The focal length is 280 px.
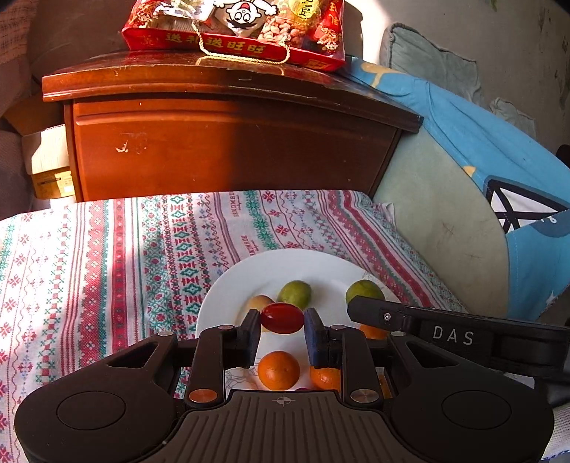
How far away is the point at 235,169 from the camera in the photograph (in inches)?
13.17

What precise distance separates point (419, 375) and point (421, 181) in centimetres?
36.7

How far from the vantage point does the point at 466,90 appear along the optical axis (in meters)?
0.64

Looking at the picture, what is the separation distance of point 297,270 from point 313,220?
0.333 ft

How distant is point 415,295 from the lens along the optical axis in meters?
0.29

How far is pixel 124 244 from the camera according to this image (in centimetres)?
24.9

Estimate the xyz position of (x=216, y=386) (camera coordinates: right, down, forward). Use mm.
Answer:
(-18, 41, 63)

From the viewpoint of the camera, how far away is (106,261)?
0.745 feet

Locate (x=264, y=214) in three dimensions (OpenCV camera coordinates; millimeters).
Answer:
(-25, -21, 340)

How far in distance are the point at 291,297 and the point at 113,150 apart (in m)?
0.25

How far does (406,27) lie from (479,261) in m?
0.57

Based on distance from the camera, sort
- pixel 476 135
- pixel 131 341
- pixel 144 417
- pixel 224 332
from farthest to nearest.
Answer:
pixel 476 135 → pixel 131 341 → pixel 224 332 → pixel 144 417

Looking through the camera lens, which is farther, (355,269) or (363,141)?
(363,141)

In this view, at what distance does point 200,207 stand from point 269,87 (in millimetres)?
157

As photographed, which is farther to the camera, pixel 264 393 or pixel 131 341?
pixel 131 341

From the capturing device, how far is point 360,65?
484mm

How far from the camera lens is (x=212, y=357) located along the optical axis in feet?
0.26

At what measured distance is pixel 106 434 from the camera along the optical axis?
3.7 centimetres

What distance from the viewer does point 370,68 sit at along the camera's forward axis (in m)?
0.46

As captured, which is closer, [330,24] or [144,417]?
[144,417]

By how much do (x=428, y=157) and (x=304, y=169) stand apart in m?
0.18

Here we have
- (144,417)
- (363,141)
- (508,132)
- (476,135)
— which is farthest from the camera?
(363,141)

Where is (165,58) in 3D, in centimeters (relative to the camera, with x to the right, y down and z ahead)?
(-14.2, -21.2, 26.2)
